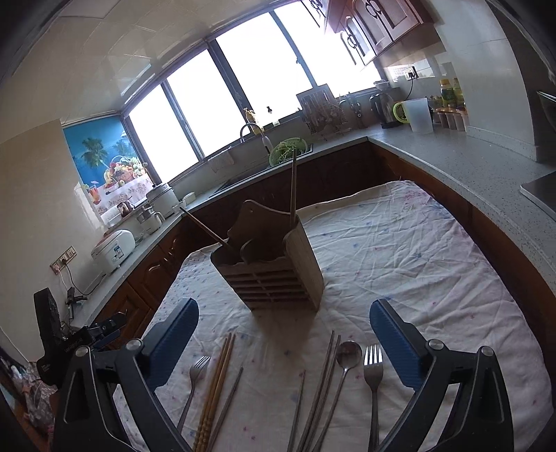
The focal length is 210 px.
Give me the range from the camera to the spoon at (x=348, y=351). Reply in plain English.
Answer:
About 23.3 cm from the camera.
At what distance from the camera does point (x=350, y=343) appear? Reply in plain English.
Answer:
Point (x=350, y=343) sits about 24.0 cm away.
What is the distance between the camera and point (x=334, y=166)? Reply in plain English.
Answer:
Roughly 120.6 cm.
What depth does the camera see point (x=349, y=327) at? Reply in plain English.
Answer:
It's about 27.6 cm away.
